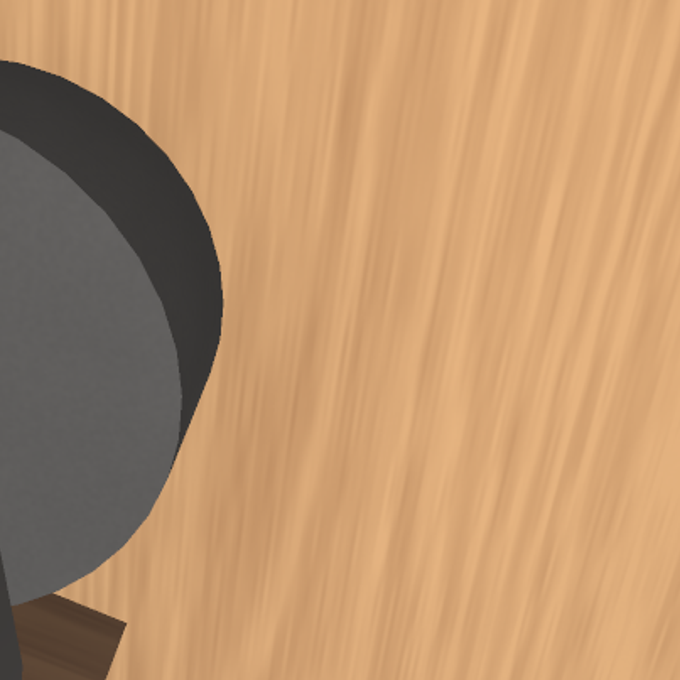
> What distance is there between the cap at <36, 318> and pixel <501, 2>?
2.4 inches
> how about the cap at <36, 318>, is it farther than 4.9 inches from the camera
No
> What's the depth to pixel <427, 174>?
4.5 inches
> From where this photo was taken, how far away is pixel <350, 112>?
4.4 inches
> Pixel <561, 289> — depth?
4.6 inches
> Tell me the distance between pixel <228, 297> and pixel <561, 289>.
1.6 inches
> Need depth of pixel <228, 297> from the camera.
4.7 inches
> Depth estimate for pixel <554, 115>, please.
4.3 inches
